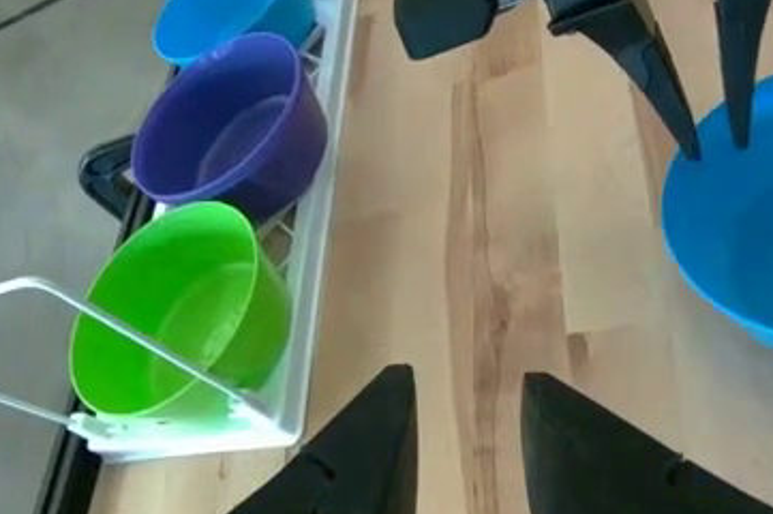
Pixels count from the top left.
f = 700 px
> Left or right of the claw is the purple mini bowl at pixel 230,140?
Left.
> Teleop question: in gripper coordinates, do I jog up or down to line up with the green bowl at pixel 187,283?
Down.
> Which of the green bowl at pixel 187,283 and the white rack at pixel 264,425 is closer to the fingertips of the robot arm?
The white rack.
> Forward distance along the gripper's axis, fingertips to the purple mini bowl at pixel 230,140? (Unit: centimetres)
35 centimeters.
